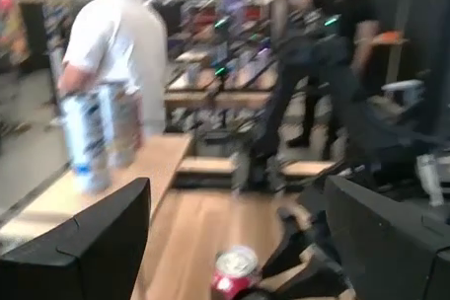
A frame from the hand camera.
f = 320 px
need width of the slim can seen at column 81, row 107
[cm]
roughly 5.5 cm
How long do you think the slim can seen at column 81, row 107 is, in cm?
It measures roughly 15.5 cm.
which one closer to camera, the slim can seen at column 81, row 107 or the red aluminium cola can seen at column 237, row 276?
Closer: the red aluminium cola can
